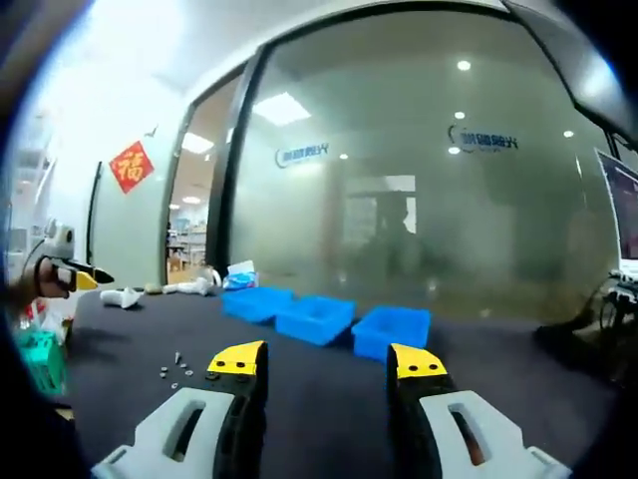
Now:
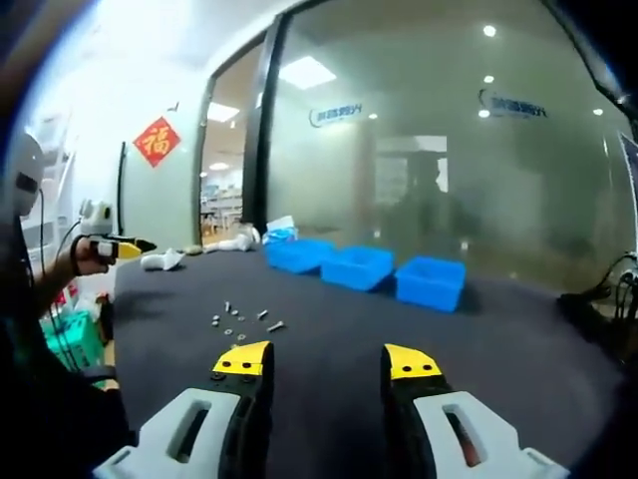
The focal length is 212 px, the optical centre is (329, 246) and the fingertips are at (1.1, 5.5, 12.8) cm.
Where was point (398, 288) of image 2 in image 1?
[355, 344]
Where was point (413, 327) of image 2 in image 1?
[373, 380]
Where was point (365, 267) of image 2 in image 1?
[322, 320]
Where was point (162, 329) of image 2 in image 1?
[115, 374]
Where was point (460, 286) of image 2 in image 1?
[425, 334]
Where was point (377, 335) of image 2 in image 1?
[338, 387]
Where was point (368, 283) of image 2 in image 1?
[324, 338]
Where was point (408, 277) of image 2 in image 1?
[367, 331]
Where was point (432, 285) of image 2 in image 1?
[393, 337]
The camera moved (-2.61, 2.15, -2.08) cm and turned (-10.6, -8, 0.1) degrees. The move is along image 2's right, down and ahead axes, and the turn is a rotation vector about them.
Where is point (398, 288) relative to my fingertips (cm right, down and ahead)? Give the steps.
Same point in image 1: (355, 344)
Lens distortion: too large to triangulate
Depth by eye ~ 34.9 cm
Right of the camera ~ 11.9 cm
Down from the camera ~ 7.4 cm
From the fingertips = (right, down, depth) - fingertips = (11.9, 7.4, 34.9) - (1.1, 5.5, 12.8) = (10.8, 1.9, 22.1) cm
If I closed now, would that point be between the fingertips? no
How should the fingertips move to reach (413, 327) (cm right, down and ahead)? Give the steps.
Same point in image 1: (373, 380)
Lens distortion: too large to triangulate
Depth by eye ~ 26.3 cm
Right of the camera ~ 11.6 cm
Down from the camera ~ 11.4 cm
From the fingertips = (right, down, depth) - fingertips = (11.6, 11.4, 26.3) - (1.1, 5.5, 12.8) = (10.5, 5.9, 13.5) cm
If I closed now, would that point be between the fingertips? no
